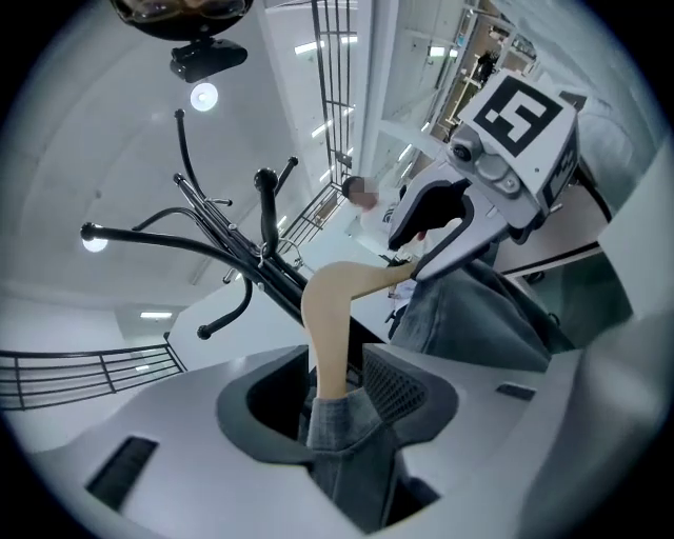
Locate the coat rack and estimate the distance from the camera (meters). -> (225, 237), 0.22 metres
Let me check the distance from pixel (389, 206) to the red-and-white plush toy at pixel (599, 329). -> I can't find the red-and-white plush toy in this picture.
